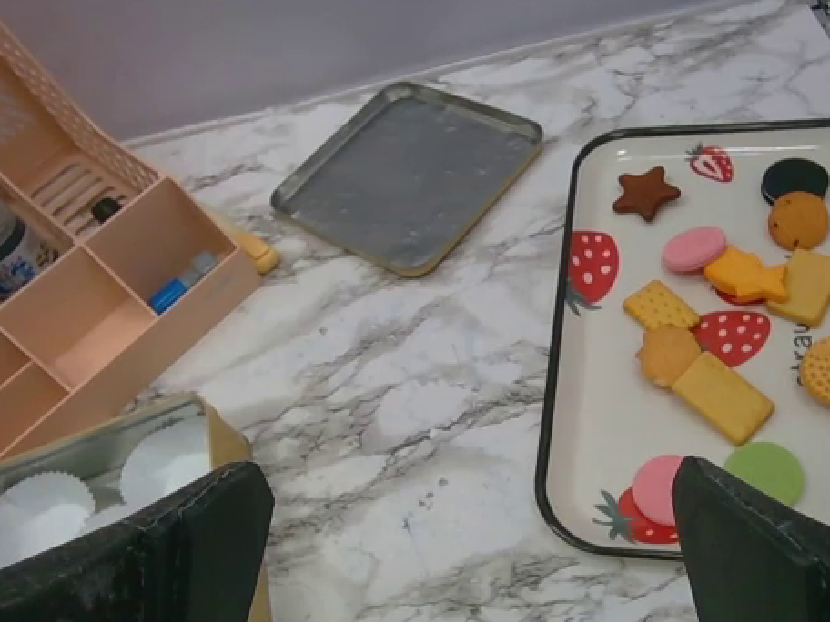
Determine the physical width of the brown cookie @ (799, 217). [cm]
4.0 cm
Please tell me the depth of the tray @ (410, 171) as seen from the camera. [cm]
62.4 cm
